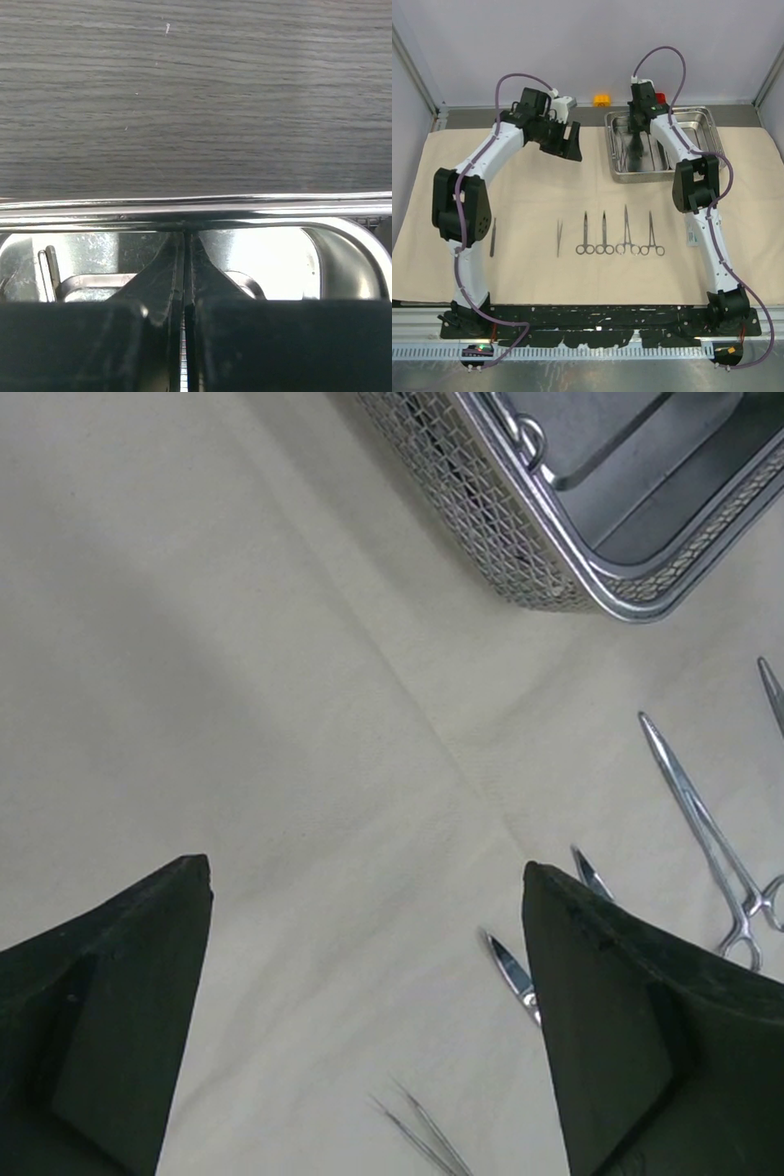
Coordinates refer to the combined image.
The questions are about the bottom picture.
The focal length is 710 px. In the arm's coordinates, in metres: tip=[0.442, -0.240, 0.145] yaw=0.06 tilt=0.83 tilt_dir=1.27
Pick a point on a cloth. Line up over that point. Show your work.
Cloth: pixel (10, 637)
Where the gripper would land: (251, 804)
Offset right in the picture ≈ -0.077 m
Offset up in the picture ≈ 0.057 m
Picture right, in the arm's axes = (cos(yaw), sin(yaw)) = (cos(0.06), sin(0.06)) = (0.998, 0.060)
Picture up, in the arm's axes = (-sin(yaw), cos(yaw)) = (-0.060, 0.998)
Move = offset right × picture right + offset up × picture up = -0.077 × (0.998, 0.060) + 0.057 × (-0.060, 0.998) = (-0.080, 0.052) m
New position = tip + move = (0.442, -0.240) + (-0.080, 0.052) = (0.362, -0.188) m
Distance to move = √((-0.080)² + 0.052²) = 0.095 m
Lined up already (within 0.02 m)? 0.095 ≥ 0.02, so no
